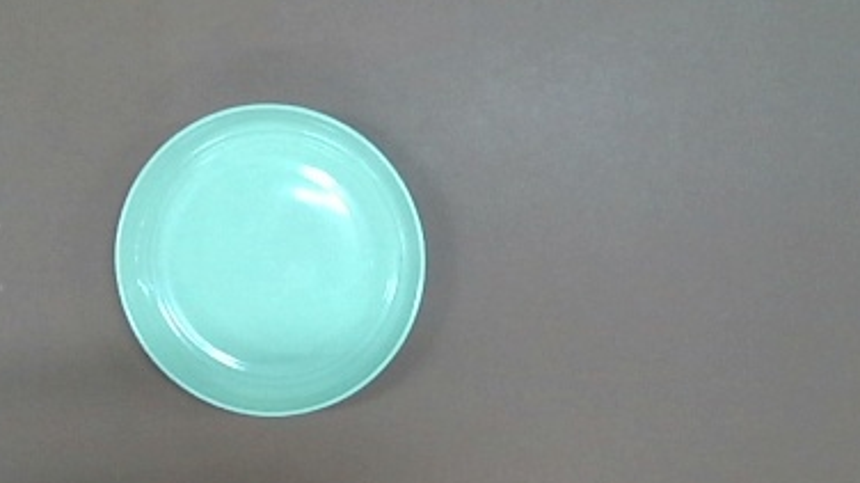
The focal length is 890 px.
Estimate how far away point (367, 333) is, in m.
0.586
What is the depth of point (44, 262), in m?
0.592
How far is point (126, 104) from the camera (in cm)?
57.2
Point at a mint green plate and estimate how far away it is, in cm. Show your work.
Pixel: (271, 259)
Edges: (159, 149), (381, 371)
Size in pixels = sqrt((381 - 159)**2 + (371 - 149)**2) = 314 px
Physical size ~ 19.8 cm
Depth = focal length * physical size / size in pixels = 890 * 19.8 / 314 = 56.1 cm
